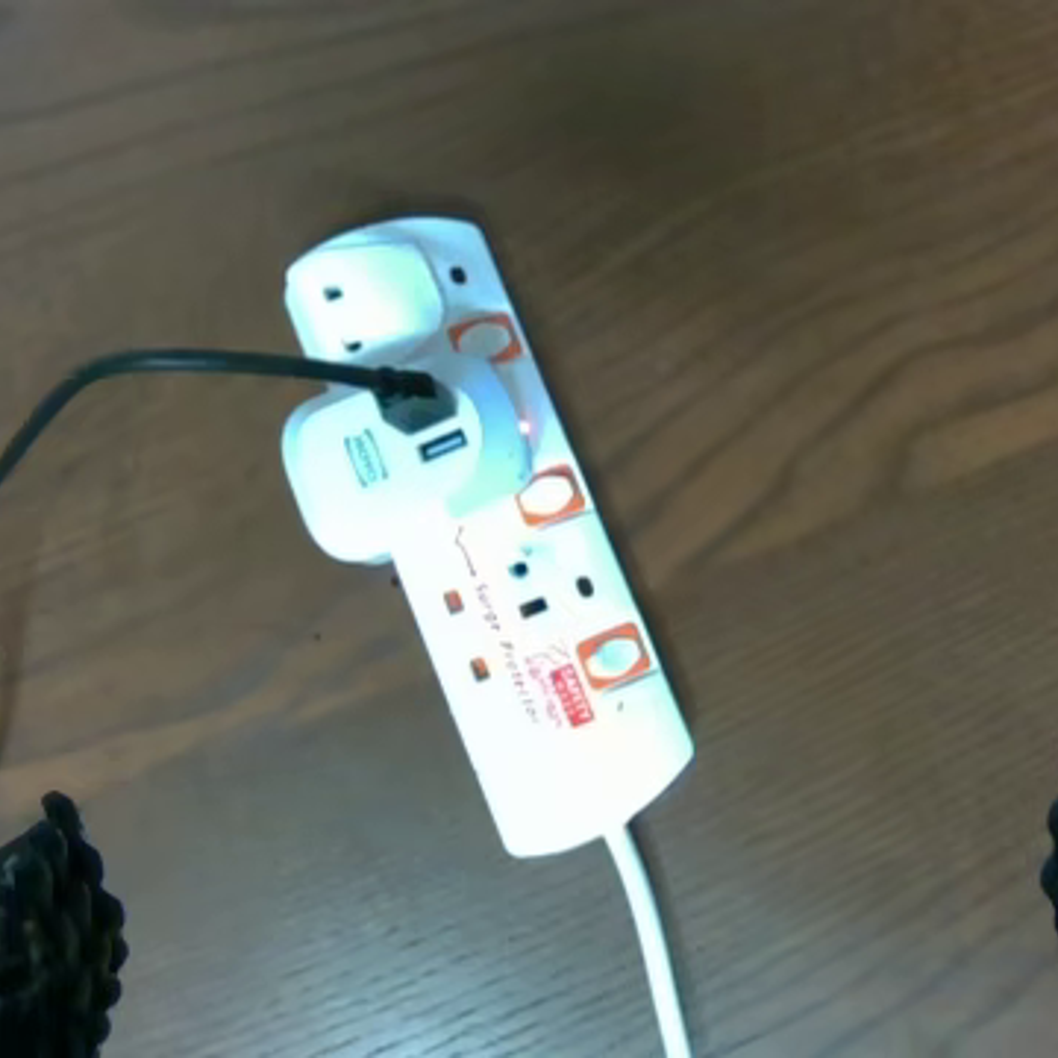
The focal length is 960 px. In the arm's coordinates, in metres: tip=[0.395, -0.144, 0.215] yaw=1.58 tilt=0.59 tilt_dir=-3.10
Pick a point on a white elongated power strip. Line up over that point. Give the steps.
White elongated power strip: pixel (495, 574)
Going straight down, the gripper lands at: (564, 746)
Offset right in the picture ≈ -0.023 m
Offset up in the picture ≈ 0.052 m
Picture right, in the arm's axes = (cos(yaw), sin(yaw)) = (cos(1.58), sin(1.58)) = (-0.009, 1.000)
Picture up, in the arm's axes = (-sin(yaw), cos(yaw)) = (-1.000, -0.009)
Move = offset right * picture right + offset up * picture up = -0.023 * (-0.009, 1.000) + 0.052 * (-1.000, -0.009) = (-0.052, -0.023) m
Target = tip + move = (0.395, -0.144) + (-0.052, -0.023) = (0.343, -0.167) m
Length of the move = sqrt((-0.052)^2 + (-0.023)^2) = 0.057 m
Lined up before the move (within 0.02 m)? 0.057 >= 0.02, so no
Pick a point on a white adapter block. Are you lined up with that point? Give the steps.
White adapter block: pixel (362, 468)
Going straight down, the gripper lands at: (564, 746)
Offset right in the picture ≈ -0.057 m
Offset up in the picture ≈ 0.079 m
Picture right, in the arm's axes = (cos(yaw), sin(yaw)) = (cos(1.58), sin(1.58)) = (-0.009, 1.000)
Picture up, in the arm's axes = (-sin(yaw), cos(yaw)) = (-1.000, -0.009)
Move = offset right * picture right + offset up * picture up = -0.057 * (-0.009, 1.000) + 0.079 * (-1.000, -0.009) = (-0.078, -0.058) m
Target = tip + move = (0.395, -0.144) + (-0.078, -0.058) = (0.317, -0.202) m
Length of the move = sqrt((-0.078)^2 + (-0.058)^2) = 0.097 m
Lined up (within 0.02 m)? 0.097 >= 0.02, so no
